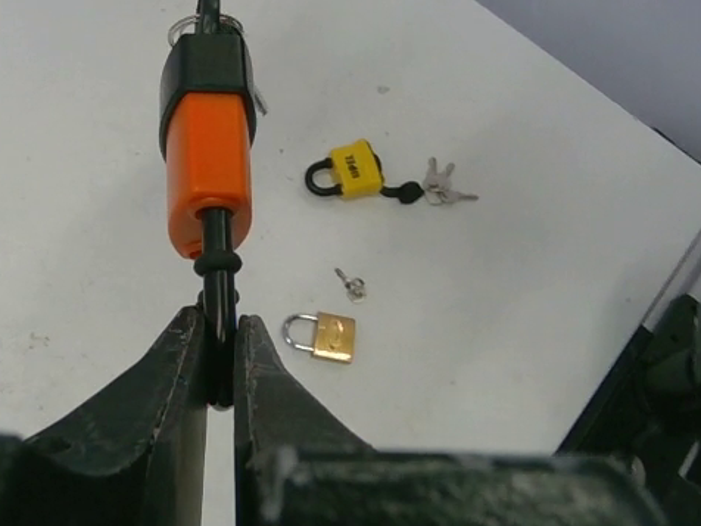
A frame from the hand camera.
> Which is farther out, point (x=335, y=177) or point (x=3, y=202)?
point (x=335, y=177)
> Judging from the image, how far is point (x=28, y=385) from point (x=335, y=177)?
31.0 cm
> What's the distance between point (x=181, y=438) and point (x=469, y=118)?
61.3 cm
> How much is the distance from point (x=56, y=221) to point (x=105, y=401)?
46.2 cm
> point (x=469, y=118) vs point (x=56, y=221), which is further away
point (x=469, y=118)
> Compare the depth of point (x=28, y=385) and point (x=181, y=438); which is closer to the camera?
point (x=181, y=438)
> From the viewpoint of this shot, is point (x=105, y=401) under 18 cm away? Answer yes or no.
yes
